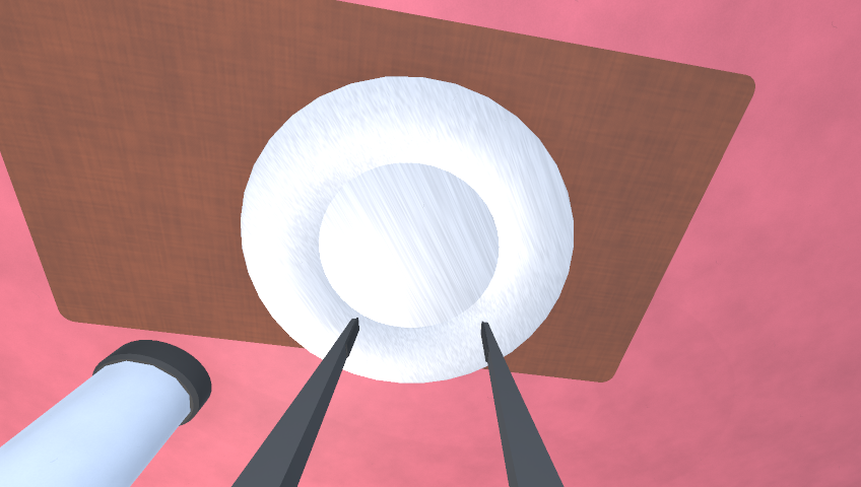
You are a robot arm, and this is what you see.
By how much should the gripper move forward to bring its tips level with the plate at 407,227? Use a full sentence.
The axial distance from the jaws to the plate is 8.3 centimeters.
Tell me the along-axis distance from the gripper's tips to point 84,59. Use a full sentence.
Ignoring sideways offset, point 84,59 is ahead of the fingertips along the tool axis by 7.8 centimeters.
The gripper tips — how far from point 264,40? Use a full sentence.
From the fingertips, the distance to point 264,40 comes to 19.4 centimeters.
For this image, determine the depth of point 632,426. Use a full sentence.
From the viewpoint of this photo, point 632,426 is 31.8 centimeters away.
